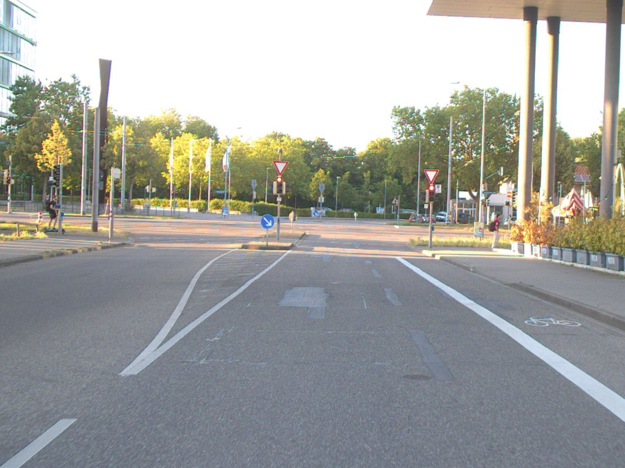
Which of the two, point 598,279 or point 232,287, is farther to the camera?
point 598,279

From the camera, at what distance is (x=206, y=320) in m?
10.7

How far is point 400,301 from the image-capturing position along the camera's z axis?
1353cm

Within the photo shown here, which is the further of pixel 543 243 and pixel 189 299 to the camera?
pixel 543 243

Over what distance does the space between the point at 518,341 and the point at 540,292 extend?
19.6 feet

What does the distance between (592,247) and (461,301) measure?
31.1 feet

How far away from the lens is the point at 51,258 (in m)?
25.4

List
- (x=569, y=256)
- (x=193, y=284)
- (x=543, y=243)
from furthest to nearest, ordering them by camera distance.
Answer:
(x=543, y=243) > (x=569, y=256) > (x=193, y=284)

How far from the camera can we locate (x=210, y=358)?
8.08 m

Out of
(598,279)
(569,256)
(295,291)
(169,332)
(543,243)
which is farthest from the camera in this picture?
(543,243)

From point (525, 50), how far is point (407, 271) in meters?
16.7

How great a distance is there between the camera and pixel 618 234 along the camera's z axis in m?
18.9

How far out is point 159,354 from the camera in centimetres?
826

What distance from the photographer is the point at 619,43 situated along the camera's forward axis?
29440 mm

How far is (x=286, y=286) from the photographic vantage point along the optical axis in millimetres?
16019

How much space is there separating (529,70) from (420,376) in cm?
2864

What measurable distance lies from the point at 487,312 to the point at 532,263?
42.8ft

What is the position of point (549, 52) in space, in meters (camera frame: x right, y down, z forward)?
(11.18, -8.18, 34.62)

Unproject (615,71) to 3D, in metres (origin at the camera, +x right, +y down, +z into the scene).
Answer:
(12.27, -6.26, 29.44)

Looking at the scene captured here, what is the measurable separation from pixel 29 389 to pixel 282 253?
22348 mm

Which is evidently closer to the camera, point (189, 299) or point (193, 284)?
point (189, 299)

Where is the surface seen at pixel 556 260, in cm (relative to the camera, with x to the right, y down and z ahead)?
(831, 89, 2515)

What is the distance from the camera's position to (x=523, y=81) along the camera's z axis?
1310 inches
